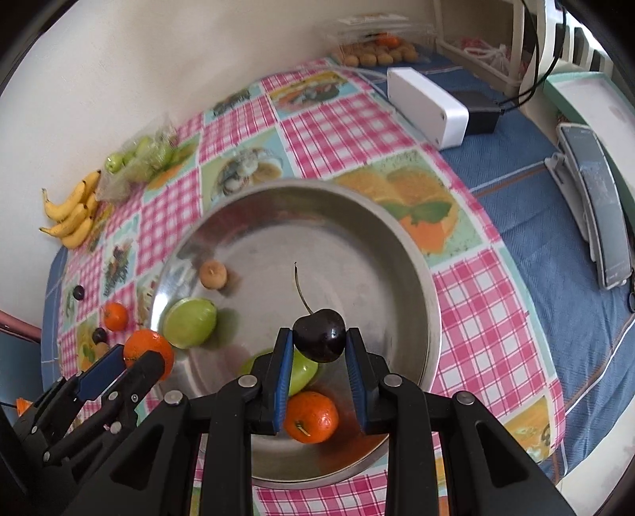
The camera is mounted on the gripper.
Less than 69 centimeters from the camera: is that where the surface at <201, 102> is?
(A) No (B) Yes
B
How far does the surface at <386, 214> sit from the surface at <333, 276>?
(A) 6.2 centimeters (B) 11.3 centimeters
A
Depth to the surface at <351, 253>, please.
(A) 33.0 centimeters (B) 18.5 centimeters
B
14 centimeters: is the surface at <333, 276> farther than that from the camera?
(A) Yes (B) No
A
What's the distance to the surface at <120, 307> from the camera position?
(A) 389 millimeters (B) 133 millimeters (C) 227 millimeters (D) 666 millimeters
C
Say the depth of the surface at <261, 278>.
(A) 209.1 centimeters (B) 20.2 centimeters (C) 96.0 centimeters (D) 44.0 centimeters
B
